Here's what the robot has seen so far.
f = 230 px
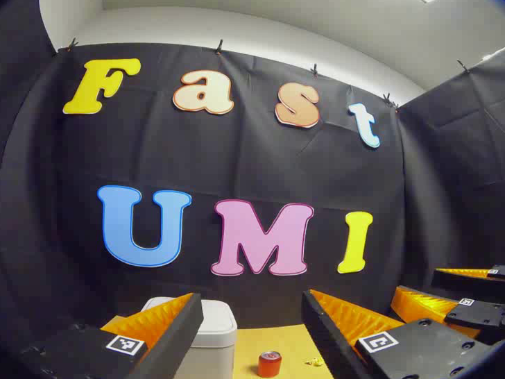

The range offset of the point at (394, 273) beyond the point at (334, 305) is 74.5 centimeters.
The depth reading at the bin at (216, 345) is 32.3 centimeters.
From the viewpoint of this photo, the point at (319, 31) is 170.0 centimeters away.
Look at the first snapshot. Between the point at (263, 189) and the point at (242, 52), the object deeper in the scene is the point at (242, 52).
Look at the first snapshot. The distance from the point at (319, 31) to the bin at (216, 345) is 276.0 centimeters.
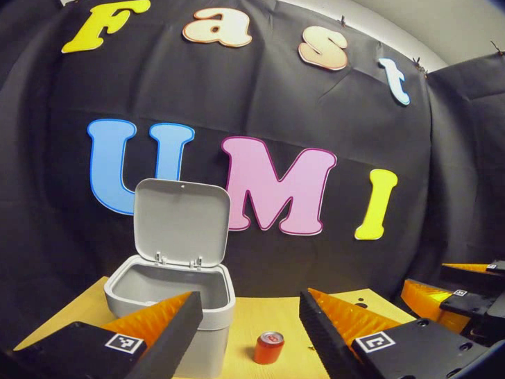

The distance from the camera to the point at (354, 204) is 70.6 centimeters.
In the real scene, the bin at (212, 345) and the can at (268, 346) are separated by 19.1 centimeters, point to point.
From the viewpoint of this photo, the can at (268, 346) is 37.8 centimeters away.
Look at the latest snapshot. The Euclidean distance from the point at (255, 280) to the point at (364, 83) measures 91.6 centimeters.
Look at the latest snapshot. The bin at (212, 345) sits 26.7 centimeters from the camera.
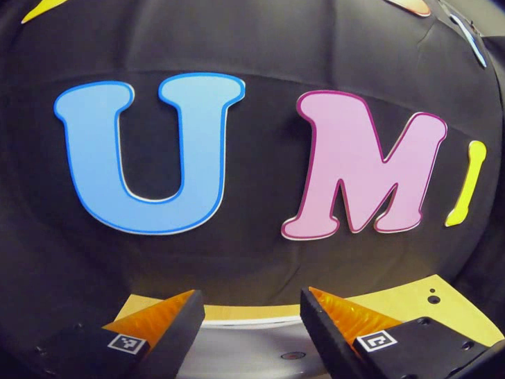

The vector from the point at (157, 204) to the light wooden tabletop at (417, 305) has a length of 85.1 centimeters.
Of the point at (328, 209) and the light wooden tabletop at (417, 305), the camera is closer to the point at (328, 209).
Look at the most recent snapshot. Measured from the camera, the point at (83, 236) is 37.5 centimeters away.
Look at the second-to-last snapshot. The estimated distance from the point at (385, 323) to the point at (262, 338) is 45.6 centimeters.
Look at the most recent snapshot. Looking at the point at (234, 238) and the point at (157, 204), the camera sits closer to the point at (157, 204).
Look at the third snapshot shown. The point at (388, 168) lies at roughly 37.7 centimeters from the camera.
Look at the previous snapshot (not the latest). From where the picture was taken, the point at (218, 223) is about 44.8 centimeters away.
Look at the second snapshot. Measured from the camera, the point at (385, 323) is 7.7 centimeters away.
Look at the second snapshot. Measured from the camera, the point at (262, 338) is 40.4 centimeters away.
